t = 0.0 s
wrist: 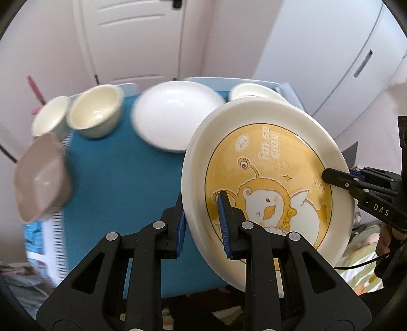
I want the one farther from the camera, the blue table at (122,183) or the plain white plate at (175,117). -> plain white plate
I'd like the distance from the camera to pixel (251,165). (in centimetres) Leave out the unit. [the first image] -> 15.0
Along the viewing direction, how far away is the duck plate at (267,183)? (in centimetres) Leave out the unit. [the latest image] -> 14.5
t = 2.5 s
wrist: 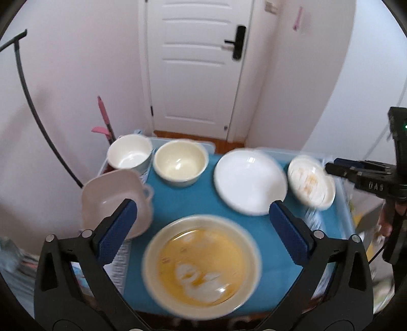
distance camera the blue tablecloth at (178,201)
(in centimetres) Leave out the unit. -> 33.7
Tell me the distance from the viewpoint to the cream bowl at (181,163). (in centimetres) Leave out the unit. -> 38.5
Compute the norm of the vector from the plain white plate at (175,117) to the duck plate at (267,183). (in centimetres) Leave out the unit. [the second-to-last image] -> 23.4
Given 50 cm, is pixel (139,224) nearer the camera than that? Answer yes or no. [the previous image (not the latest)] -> yes
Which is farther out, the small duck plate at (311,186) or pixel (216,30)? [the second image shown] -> pixel (216,30)
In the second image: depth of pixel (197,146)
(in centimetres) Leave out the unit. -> 36.6
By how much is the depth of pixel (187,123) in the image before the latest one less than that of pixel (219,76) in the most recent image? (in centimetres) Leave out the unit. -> 70.9
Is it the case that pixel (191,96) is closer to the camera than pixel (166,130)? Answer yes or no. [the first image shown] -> no
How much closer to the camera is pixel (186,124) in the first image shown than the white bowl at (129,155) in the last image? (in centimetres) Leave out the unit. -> 8.3
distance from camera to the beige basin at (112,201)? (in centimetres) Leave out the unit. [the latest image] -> 30.3
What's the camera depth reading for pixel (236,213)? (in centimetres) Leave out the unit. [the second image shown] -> 32.6
